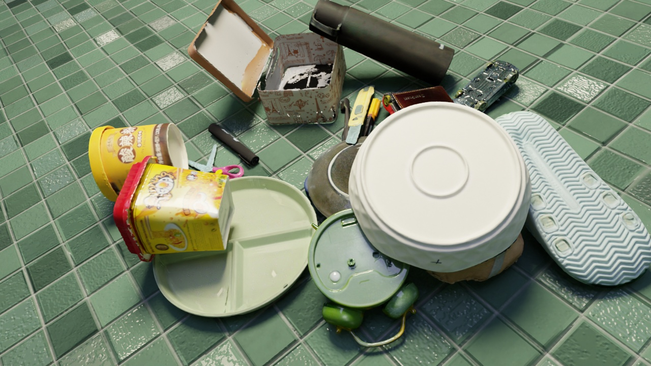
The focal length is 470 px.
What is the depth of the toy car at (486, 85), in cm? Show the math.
Endpoints: (465, 105), (511, 63)
Real size ≈ 10.2 cm
Size in the image = √((511 − 465)² + (105 − 63)²) = 62 px
Distance = focal length × real size / size in the image = 470 × 10.2 / 62 = 77.3 cm
